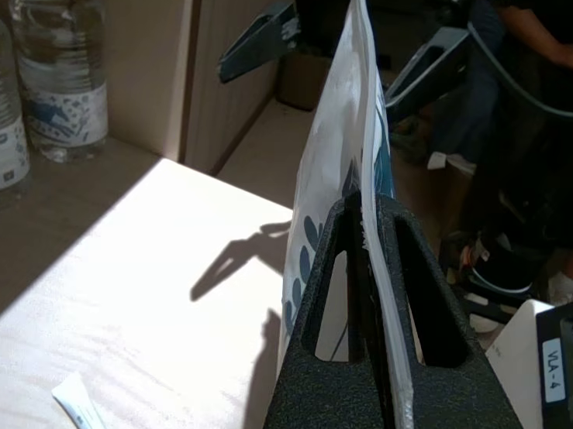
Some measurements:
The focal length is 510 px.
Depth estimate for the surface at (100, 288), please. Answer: Approximately 40.5 centimetres.
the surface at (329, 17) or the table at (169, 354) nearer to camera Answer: The surface at (329, 17).
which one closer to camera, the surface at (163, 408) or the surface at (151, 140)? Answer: The surface at (163, 408).
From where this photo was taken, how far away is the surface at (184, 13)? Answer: Approximately 42.4 centimetres.
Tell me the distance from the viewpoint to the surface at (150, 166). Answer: Approximately 52.0 centimetres.
